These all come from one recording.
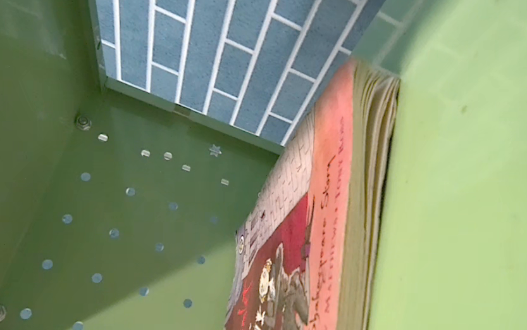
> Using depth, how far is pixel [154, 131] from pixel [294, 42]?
24.0 cm
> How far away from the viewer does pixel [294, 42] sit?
52.7 cm
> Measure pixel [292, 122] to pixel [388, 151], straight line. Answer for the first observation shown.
51.7 cm
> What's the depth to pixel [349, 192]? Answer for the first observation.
12.0 cm
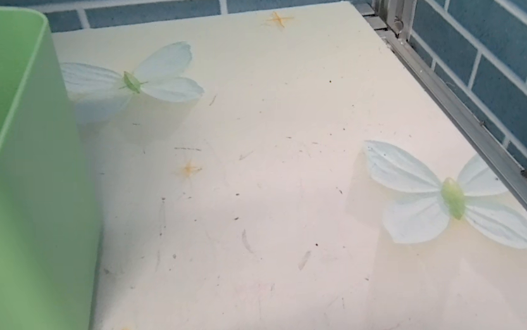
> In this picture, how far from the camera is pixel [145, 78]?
35.2 cm
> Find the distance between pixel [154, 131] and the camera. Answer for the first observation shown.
35.3 cm
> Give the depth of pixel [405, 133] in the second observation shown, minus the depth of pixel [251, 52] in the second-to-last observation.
-26.1 cm
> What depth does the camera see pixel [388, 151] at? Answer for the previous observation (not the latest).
13.0 cm
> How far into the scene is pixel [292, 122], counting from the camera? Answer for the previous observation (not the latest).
64.4 cm
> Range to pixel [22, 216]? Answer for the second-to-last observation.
29.0 cm
